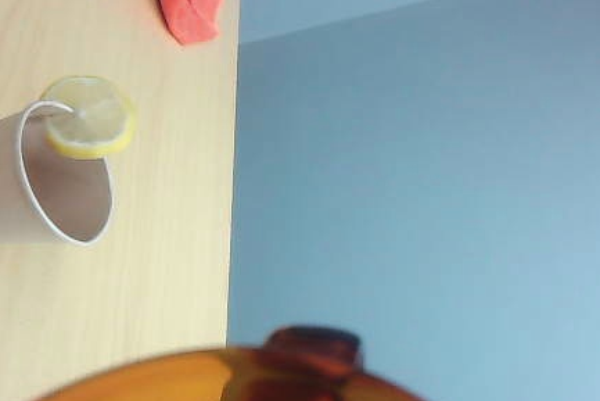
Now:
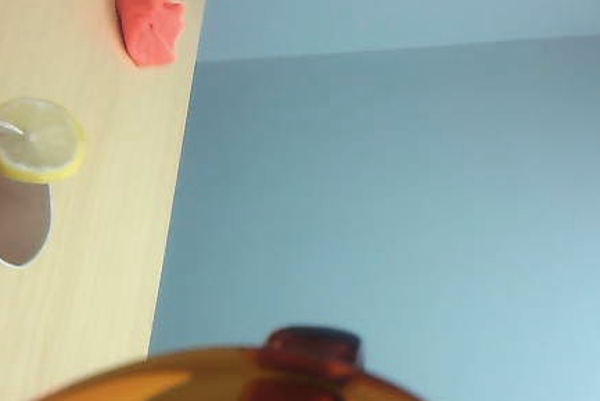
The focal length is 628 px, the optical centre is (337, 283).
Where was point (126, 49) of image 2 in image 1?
[168, 28]
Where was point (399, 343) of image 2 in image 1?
[477, 298]
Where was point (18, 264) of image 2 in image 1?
[86, 240]
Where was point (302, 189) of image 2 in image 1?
[362, 154]
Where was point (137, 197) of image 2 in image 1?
[197, 175]
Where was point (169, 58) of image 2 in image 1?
[212, 33]
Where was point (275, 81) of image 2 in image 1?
[322, 48]
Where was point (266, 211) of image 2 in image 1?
[328, 181]
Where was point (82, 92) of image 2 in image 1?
[131, 74]
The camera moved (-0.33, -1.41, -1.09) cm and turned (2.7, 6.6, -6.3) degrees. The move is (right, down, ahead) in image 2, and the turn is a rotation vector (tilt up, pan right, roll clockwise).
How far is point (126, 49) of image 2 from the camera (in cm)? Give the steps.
In image 1: (168, 28)
Lens distortion: small
Corrected for the turn = (168, 28) rotated by (-2.7, -6.6, 6.3) degrees = (120, 32)
Shift in y = 32 - 49 = -17 px
Pixels from centre = 32 - 283 = -251 px
Depth = (focal length · move down - pixels from centre · move ahead) / shift = (628 · (-1.41) - (-251) · (-1.09)) / (-17) = (-885.48 - 273.59) / (-17) = -1159.07 / (-17) = 68.2 cm
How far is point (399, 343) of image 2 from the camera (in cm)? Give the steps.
In image 1: (477, 298)
Lens distortion: small
Corrected for the turn = (477, 298) rotated by (-2.7, -6.6, 6.3) degrees = (399, 338)
Shift in y = 338 - 343 = -5 px, too small to triangulate
Depth by eye ≈ 188.6 cm
